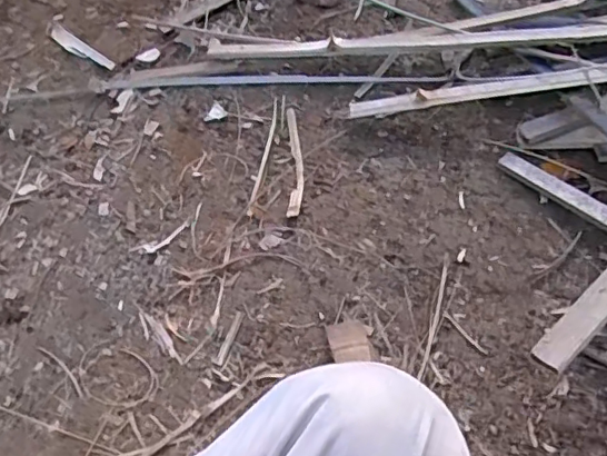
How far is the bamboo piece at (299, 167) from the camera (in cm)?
87.9
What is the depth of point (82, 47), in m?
1.028
